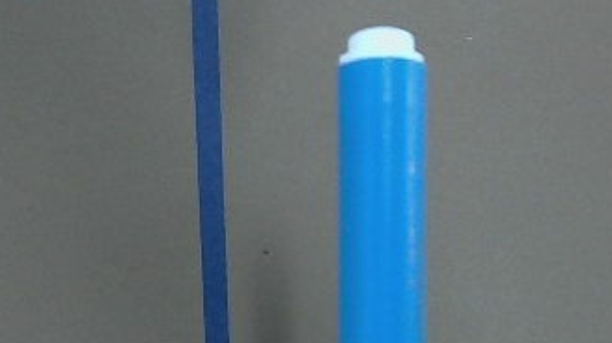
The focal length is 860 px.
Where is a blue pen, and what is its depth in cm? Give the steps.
Pixel: (385, 75)
Edge pixels: (340, 340), (424, 340)
Size in the image = 424 - 340 = 84 px
Real size ~ 1.3 cm
Depth = focal length * real size / size in the image = 860 * 1.3 / 84 = 13.3 cm
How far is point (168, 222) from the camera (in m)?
0.344
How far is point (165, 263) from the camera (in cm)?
34.7
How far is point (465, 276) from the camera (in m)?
0.350
